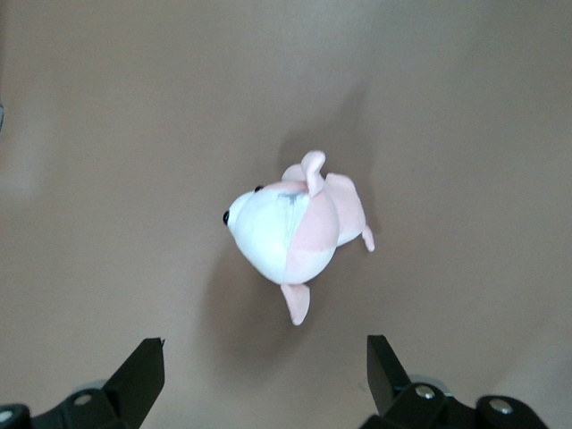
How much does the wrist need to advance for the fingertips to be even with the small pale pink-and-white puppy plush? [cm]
15.1 cm.
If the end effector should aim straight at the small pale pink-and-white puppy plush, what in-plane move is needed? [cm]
Right: 1.3 cm, then up: 3.5 cm.
